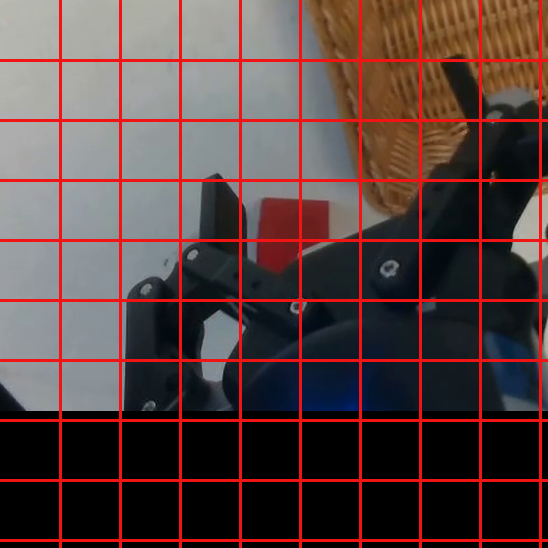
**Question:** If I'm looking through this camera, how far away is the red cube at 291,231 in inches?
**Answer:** 18.3in

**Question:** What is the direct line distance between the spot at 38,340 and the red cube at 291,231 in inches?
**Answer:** 11.3in

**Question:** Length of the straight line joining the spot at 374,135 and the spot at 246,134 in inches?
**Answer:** 4.1in

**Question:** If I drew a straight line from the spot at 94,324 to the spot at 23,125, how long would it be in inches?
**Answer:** 7.9in

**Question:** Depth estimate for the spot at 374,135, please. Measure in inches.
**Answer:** 15.3in

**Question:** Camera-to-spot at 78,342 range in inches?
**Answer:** 23.9in

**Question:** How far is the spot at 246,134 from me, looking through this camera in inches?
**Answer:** 18.1in

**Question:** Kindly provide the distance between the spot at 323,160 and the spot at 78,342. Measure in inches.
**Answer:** 11.6in

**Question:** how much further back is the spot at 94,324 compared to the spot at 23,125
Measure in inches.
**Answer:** 4.9in

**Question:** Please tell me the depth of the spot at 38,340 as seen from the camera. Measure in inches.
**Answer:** 24.0in

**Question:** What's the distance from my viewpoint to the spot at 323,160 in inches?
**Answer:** 18.4in

